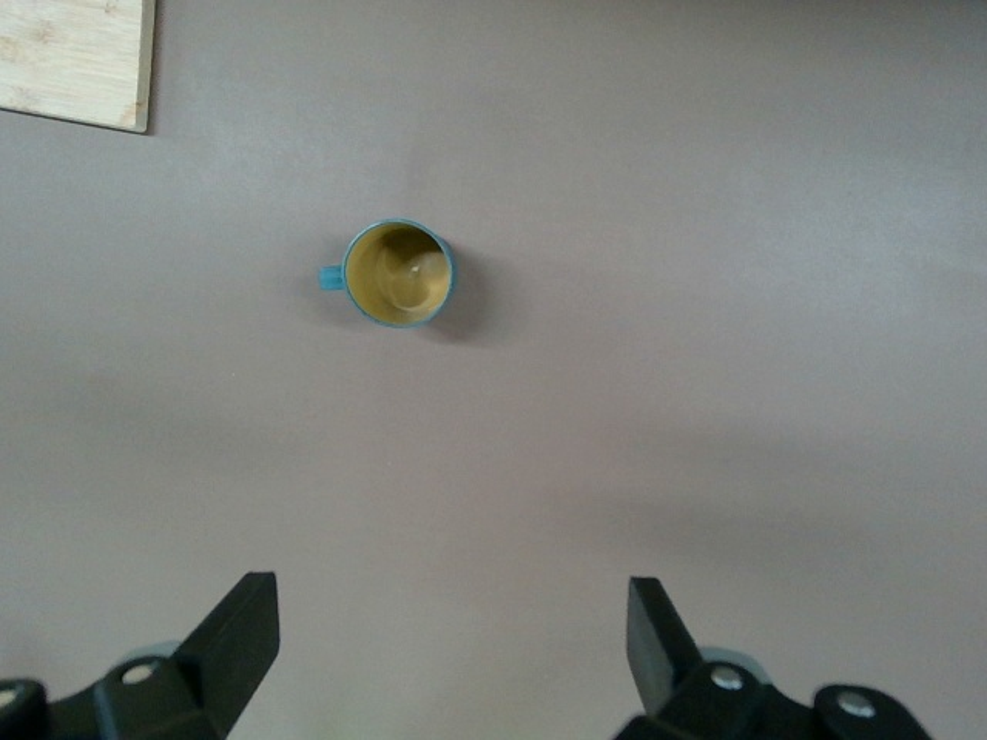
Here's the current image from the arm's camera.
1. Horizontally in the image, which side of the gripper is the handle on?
left
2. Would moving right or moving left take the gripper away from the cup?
right
